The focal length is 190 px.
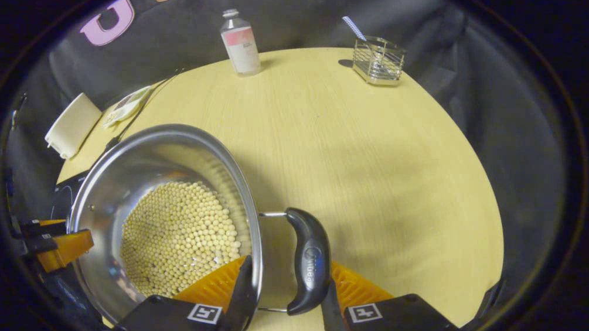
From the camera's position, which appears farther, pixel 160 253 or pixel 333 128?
pixel 333 128

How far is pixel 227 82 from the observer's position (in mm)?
353

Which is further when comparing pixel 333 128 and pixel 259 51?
pixel 259 51

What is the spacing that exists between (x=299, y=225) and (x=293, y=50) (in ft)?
1.775

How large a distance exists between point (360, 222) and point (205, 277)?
5.87 inches

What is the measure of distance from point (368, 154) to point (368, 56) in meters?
0.257

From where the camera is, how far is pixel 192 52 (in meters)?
0.401

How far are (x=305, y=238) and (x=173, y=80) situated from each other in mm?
602

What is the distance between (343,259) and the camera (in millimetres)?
151

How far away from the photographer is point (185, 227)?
0.168m

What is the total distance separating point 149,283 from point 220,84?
16.81 inches

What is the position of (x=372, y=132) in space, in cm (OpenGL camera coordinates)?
(10.8, 5.3, -24.1)

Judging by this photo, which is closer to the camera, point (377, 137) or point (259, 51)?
point (377, 137)

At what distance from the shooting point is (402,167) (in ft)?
0.678

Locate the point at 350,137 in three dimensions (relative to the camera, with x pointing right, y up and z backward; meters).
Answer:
(0.074, 0.043, -0.237)

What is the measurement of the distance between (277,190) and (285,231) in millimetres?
52

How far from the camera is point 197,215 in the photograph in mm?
176

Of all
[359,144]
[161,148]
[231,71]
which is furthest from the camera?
[231,71]

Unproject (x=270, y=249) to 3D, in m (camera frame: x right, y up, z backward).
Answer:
(-0.022, -0.090, -0.162)

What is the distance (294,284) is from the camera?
14.0 cm

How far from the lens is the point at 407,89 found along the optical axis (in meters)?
0.315

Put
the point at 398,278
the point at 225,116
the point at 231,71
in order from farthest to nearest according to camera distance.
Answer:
the point at 231,71 > the point at 225,116 > the point at 398,278

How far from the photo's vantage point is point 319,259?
0.093 meters
